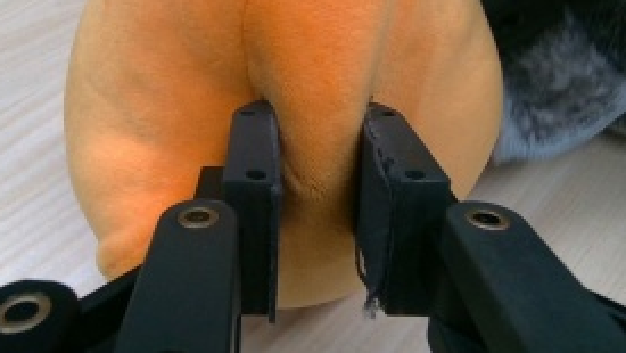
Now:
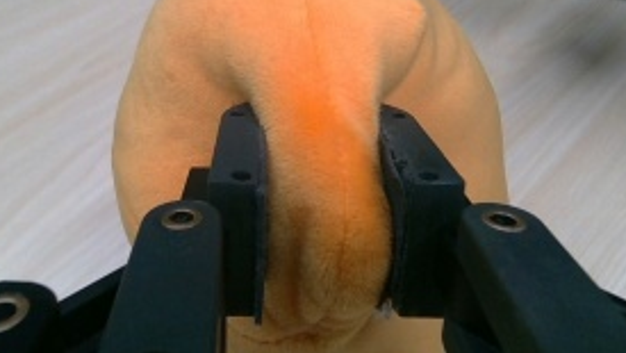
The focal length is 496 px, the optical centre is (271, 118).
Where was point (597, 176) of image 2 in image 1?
[594, 231]
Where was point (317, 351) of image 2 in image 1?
out of view
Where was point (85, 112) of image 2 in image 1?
out of view
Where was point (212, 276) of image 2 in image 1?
on the gripper
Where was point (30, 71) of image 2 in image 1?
out of view
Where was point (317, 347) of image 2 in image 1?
out of view
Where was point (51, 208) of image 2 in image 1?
out of view
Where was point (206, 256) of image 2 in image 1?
on the gripper
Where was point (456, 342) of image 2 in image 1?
on the gripper
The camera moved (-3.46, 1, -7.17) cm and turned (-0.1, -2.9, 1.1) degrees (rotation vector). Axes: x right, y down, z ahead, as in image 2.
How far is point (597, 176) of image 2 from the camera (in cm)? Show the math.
Match in image 1: (594, 231)
Lens distortion: small
Corrected for the turn = (594, 231) rotated by (0.1, 2.9, -1.1) degrees = (633, 227)
Shift in y = 227 - 176 = 51 px
Pixels from centre = 227 - 118 = 109 px
Depth = (focal length * move down - pixels from centre * move ahead) / shift = (496 * 1 - 109 * (-7.17)) / 51 = (496 - (-781.53)) / 51 = 1277.53 / 51 = 25.0 cm
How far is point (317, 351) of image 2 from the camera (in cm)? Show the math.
Match in image 1: out of view, so can't triangulate
Estimated depth ≈ 10.8 cm
